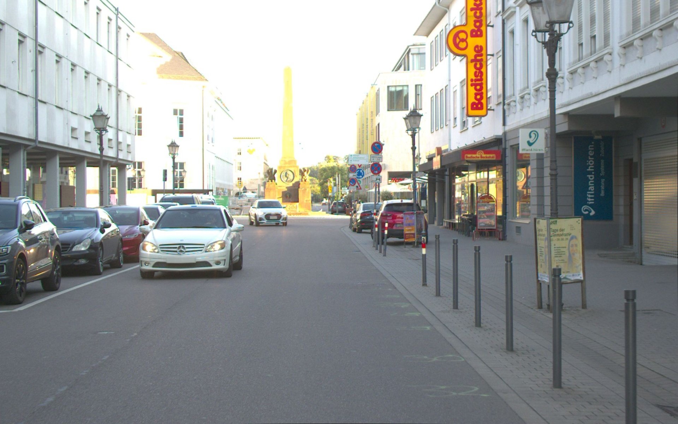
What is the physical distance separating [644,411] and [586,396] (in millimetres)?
656

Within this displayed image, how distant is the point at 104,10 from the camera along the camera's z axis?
5784 centimetres

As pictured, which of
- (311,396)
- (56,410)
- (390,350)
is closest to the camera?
(56,410)

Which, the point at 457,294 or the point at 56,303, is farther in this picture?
the point at 457,294

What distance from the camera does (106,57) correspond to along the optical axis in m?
58.2

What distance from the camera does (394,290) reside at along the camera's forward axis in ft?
65.1

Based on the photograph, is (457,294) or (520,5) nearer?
(457,294)

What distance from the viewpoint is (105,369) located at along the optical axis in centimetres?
1056

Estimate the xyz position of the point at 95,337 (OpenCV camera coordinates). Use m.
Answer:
(-2.57, 1.38, 12.90)

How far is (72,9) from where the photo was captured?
5078cm

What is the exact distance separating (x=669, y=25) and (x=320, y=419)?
1718cm

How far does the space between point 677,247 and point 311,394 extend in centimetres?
2469

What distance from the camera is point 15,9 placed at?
40883 millimetres

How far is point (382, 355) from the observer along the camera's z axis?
11803 millimetres

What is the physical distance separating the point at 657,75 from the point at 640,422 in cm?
1754

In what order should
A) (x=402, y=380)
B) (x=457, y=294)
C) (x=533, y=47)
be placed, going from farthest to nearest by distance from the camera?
(x=533, y=47) → (x=457, y=294) → (x=402, y=380)

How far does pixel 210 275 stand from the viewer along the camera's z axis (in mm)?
23010

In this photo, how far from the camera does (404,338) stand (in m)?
13.2

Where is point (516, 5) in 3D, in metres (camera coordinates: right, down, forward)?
(6.33, -7.06, 42.59)

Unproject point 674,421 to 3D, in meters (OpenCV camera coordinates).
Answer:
(2.39, 1.50, 8.57)

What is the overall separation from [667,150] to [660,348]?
63.0ft

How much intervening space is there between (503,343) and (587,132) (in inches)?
897

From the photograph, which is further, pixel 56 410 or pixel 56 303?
pixel 56 303
